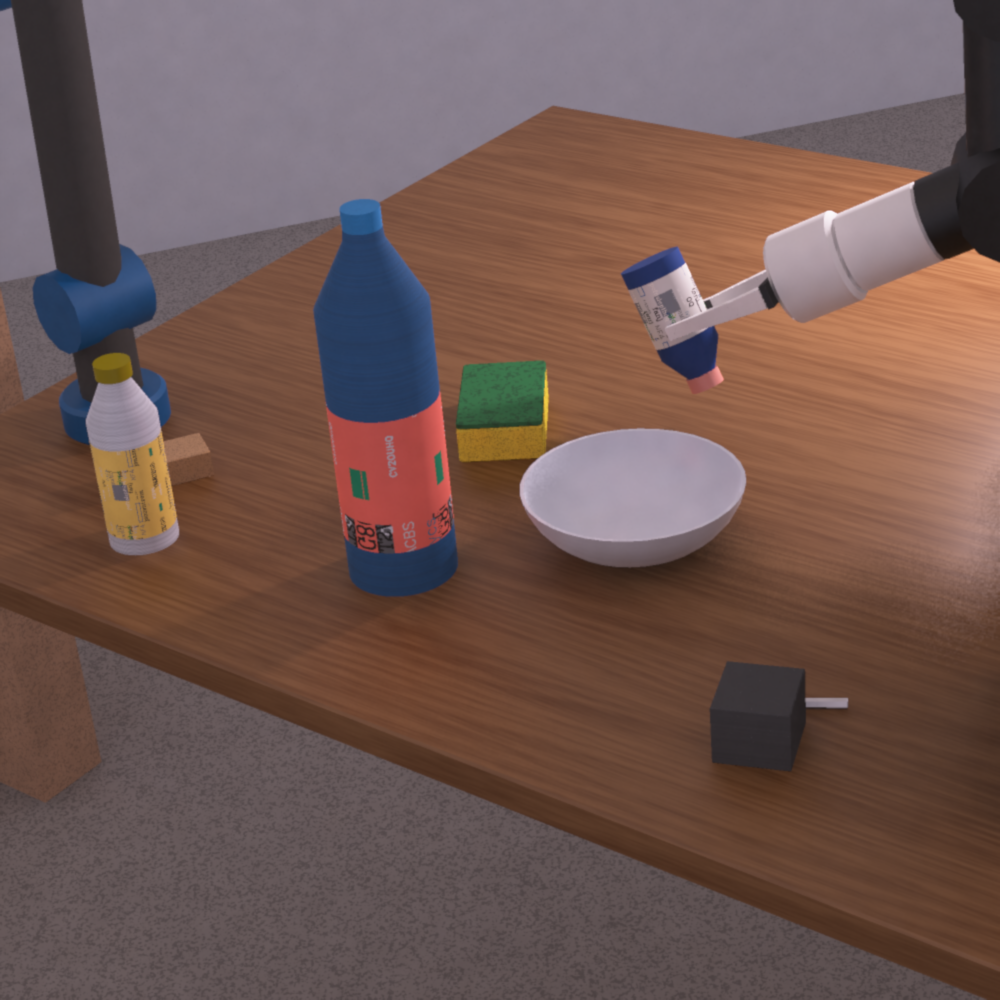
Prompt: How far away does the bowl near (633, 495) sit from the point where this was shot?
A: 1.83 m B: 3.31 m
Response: A

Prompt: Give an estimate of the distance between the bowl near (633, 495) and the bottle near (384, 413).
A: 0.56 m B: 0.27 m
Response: B

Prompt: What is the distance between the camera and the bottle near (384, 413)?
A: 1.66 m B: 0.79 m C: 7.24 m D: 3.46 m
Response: A

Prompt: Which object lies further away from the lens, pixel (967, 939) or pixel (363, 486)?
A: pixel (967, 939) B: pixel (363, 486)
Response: B

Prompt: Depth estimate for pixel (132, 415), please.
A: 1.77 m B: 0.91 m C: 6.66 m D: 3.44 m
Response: A

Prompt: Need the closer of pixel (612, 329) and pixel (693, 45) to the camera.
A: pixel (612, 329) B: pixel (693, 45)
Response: A

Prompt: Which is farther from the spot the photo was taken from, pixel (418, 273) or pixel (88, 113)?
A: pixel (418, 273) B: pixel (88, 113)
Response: A

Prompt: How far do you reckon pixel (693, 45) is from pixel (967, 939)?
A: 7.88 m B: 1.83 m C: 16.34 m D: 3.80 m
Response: D

